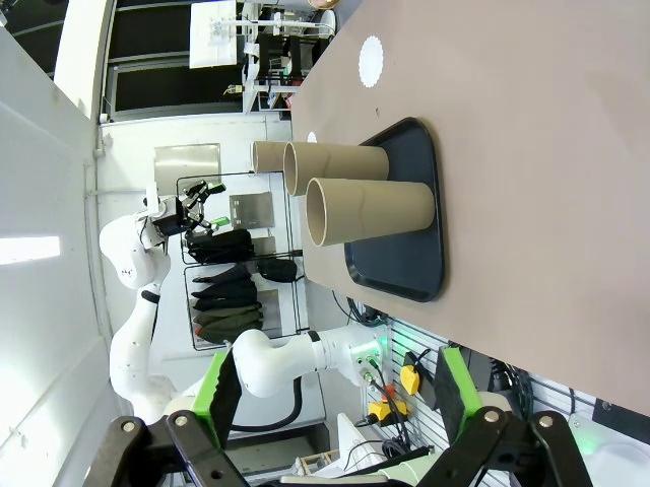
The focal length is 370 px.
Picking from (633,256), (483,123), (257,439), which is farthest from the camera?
(257,439)

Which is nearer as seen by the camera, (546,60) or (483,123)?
(546,60)

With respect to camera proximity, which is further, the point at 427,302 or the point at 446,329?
the point at 427,302

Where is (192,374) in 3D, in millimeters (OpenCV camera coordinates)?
(-1583, 1429, 4008)

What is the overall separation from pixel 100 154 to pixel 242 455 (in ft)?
14.084

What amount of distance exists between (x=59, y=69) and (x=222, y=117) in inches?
81.91

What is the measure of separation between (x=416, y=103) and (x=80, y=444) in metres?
3.371

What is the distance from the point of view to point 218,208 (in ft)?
13.345

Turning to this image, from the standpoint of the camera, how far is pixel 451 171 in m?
0.439

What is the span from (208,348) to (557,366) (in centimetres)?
421.3

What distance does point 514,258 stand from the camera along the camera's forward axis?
1.160 feet

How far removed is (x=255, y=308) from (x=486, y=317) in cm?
377.1

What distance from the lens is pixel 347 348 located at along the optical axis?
3.199ft

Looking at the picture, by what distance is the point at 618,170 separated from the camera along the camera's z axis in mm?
223

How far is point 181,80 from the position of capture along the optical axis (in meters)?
3.821

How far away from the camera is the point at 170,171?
3841mm

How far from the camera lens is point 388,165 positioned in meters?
0.585

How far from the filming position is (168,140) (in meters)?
3.803

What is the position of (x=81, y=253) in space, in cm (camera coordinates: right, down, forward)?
(-241.9, -0.7, 309.7)

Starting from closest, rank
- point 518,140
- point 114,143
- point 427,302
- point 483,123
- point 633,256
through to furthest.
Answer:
point 633,256 → point 518,140 → point 483,123 → point 427,302 → point 114,143

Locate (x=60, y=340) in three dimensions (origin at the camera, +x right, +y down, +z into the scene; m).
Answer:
(-2.163, 0.704, 2.396)

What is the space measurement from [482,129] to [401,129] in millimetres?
169

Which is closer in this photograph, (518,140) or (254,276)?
(518,140)
